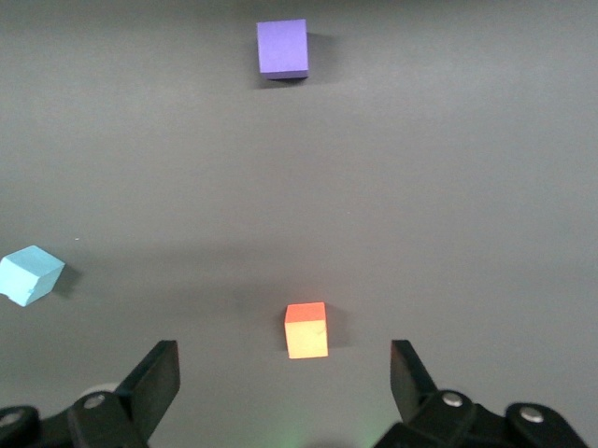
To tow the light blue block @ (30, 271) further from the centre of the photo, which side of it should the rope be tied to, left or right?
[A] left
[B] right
A
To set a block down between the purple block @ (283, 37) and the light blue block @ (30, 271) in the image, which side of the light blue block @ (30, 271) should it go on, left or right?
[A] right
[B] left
A
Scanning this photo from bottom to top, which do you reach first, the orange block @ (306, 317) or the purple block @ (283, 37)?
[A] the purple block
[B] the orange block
B
